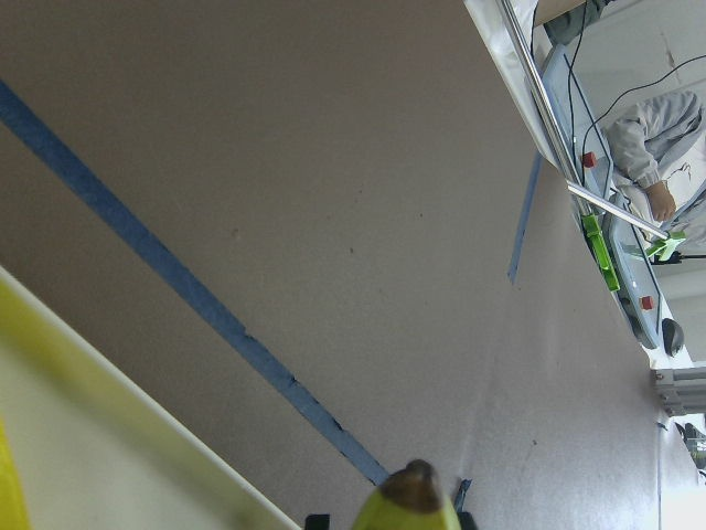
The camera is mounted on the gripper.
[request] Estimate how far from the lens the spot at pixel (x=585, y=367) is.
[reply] Somewhere near 19.3 in.
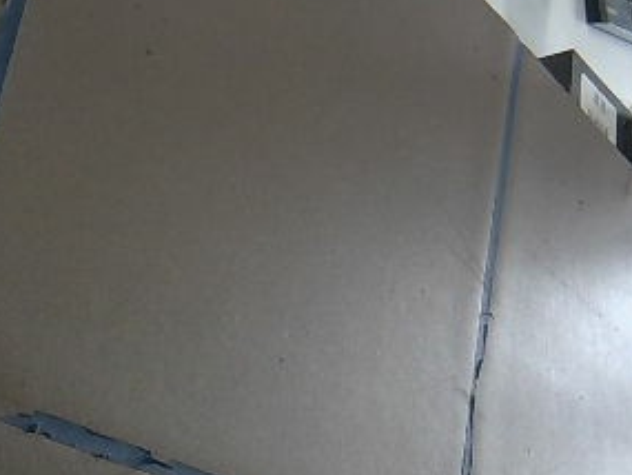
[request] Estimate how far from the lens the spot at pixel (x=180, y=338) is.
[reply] Somewhere near 18.9 in.
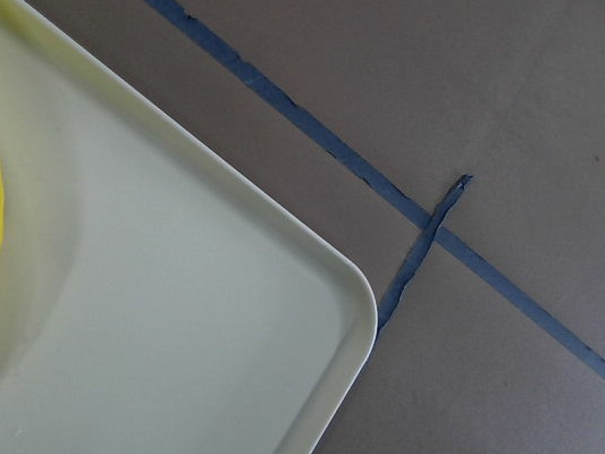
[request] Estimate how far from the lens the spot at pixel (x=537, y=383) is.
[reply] Somewhere near 12.3 in.
